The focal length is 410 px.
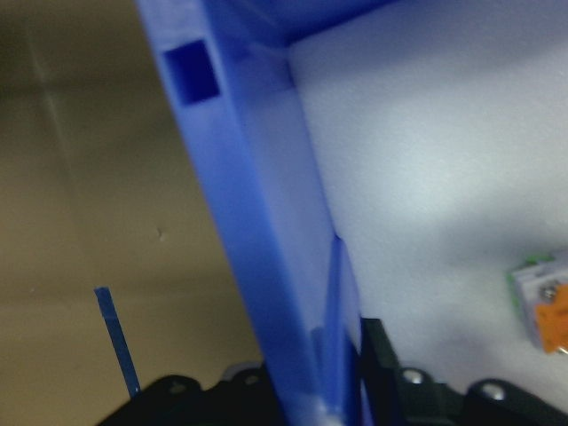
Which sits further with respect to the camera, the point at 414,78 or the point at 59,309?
the point at 59,309

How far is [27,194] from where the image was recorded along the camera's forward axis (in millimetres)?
243

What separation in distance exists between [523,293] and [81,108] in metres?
0.249

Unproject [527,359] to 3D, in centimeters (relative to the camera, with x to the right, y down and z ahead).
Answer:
(13.0, 7.9, 22.1)

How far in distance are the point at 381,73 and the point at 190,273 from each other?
15.3 cm

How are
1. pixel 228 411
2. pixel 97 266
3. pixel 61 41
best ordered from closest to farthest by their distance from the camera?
pixel 228 411 < pixel 61 41 < pixel 97 266

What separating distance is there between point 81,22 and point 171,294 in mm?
157

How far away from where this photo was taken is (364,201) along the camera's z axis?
0.216 meters

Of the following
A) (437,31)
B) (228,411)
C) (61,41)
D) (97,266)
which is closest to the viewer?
(228,411)

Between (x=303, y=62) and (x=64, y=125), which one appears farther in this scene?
(x=64, y=125)

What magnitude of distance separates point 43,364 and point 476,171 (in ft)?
0.978

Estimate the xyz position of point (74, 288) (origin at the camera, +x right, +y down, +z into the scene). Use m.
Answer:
(-0.133, 0.047, 0.257)

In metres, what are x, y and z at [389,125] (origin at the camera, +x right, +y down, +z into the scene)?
(0.050, -0.044, 0.205)

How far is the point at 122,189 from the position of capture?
234 millimetres

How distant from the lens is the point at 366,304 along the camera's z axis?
9.02 inches

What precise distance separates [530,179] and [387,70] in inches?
3.47

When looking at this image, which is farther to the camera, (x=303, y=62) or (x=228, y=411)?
(x=303, y=62)

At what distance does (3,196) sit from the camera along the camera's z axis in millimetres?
245

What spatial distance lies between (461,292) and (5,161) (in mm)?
268

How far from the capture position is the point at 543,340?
199 mm

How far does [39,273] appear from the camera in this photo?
0.257 metres

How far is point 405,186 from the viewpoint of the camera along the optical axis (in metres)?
0.212

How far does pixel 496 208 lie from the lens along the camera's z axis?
20.7cm
